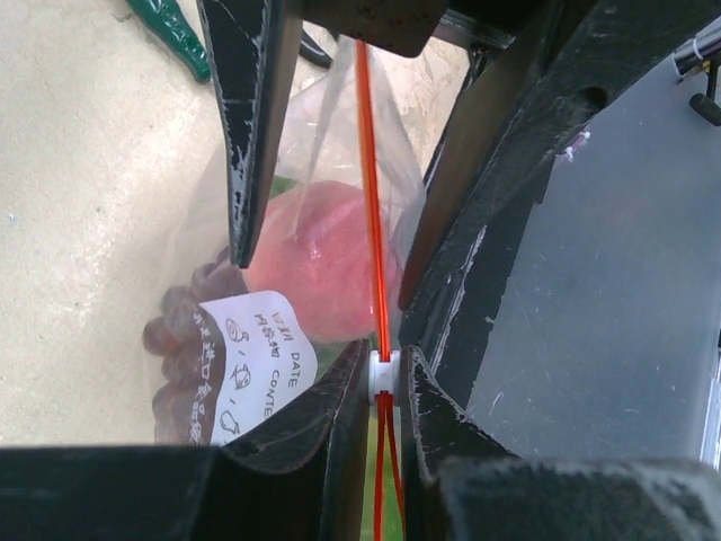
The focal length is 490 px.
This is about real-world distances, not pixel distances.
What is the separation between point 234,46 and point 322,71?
0.34 m

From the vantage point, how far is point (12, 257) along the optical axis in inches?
12.15

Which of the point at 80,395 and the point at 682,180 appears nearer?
the point at 80,395

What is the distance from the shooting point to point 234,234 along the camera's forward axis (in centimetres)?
13.5

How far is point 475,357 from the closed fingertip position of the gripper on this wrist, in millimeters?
318

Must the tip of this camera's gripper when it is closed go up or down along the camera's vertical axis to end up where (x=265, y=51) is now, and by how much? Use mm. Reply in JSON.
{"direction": "up", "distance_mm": 70}

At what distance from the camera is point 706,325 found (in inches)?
24.97

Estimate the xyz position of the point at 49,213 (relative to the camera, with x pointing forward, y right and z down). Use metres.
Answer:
(0.319, -0.191, -0.035)

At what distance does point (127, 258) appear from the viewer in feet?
1.10

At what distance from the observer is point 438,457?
0.07 m

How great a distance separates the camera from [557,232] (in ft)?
1.69

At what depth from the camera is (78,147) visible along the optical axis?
33.0 centimetres

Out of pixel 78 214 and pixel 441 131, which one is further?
pixel 441 131

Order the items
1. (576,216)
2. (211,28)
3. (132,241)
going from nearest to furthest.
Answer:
1. (211,28)
2. (132,241)
3. (576,216)

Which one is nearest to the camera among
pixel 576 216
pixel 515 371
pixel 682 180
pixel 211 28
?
pixel 211 28

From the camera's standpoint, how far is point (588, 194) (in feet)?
1.79

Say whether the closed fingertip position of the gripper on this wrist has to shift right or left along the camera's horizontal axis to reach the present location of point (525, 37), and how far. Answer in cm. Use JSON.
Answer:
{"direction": "right", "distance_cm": 2.7}

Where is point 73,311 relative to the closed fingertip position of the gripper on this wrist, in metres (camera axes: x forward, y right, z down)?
(0.170, -0.184, 0.000)

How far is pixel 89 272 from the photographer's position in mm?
325

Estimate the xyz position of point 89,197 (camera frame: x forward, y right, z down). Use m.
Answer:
(0.329, -0.172, -0.046)

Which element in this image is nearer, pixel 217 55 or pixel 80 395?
pixel 217 55

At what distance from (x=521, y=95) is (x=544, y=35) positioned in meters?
0.01

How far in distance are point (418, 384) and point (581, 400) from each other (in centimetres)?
47.2

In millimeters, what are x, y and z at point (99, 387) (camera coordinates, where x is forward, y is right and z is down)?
(320, -162, 73)

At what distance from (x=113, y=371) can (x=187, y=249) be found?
0.09 meters

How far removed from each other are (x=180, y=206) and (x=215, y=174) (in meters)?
0.04

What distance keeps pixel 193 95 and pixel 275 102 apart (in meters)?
0.29
